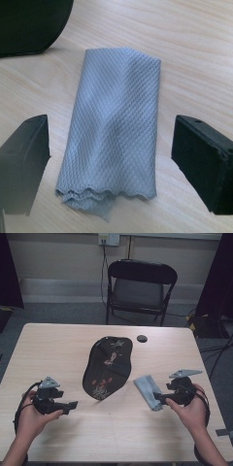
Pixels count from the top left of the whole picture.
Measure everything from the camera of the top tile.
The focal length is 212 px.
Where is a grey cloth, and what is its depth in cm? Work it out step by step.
Position in the image: (116, 127)
Edge pixels: (100, 215), (136, 50)
Apparent size = √((136 - 100)² + (215 - 50)²) = 169 px
Actual size ≈ 13.9 cm
Distance = focal length × actual size / apparent size = 212 × 13.9 / 169 = 17.4 cm
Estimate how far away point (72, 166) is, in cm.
15.2
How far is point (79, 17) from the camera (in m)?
0.24
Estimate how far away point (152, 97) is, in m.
0.18
